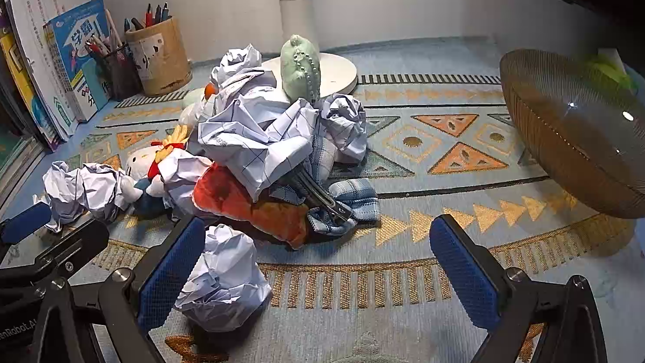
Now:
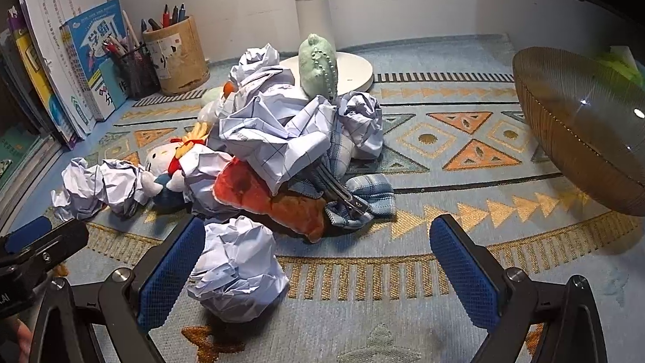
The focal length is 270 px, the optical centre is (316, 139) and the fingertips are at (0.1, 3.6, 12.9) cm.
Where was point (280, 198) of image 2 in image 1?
[261, 205]
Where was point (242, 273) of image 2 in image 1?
[223, 283]
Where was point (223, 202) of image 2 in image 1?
[203, 208]
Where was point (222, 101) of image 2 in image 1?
[203, 104]
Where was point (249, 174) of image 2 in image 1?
[229, 180]
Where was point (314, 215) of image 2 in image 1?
[296, 222]
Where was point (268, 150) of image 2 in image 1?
[247, 155]
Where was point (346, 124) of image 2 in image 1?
[329, 127]
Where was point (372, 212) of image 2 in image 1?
[356, 218]
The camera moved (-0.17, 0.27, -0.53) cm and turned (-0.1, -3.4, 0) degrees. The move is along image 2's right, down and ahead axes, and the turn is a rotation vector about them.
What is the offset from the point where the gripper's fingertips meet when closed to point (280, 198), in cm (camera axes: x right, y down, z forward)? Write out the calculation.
Match in image 1: (261, 205)
Lens distortion: small
With the camera's turn undone = (261, 205) rotated by (0.1, 3.4, 0) degrees = (278, 204)
Shift in y = 204 - 198 = 6 px, too small to triangulate
Depth ~ 17.3 cm
Right of the camera = (x - centre x) * depth / focal length = (280 - 316) * 17.3 / 270 = -2.3 cm
Down from the camera = (y - centre y) * depth / focal length = (198 - 139) * 17.3 / 270 = 3.8 cm
From the fingertips = (right, down, depth) - fingertips = (-2.3, 3.8, 17.3) - (0.1, 3.6, 12.9) = (-2.4, 0.2, 4.4) cm
Between the fingers? no
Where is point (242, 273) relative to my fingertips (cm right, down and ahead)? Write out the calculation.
Match in image 1: (223, 283)
Lens distortion: too large to triangulate
Depth ~ 12.8 cm
Right of the camera ~ -3.9 cm
Down from the camera ~ 7.2 cm
From the fingertips = (right, down, depth) - fingertips = (-3.9, 7.2, 12.8) - (0.1, 3.6, 12.9) = (-4.0, 3.6, -0.1) cm
Between the fingers? no
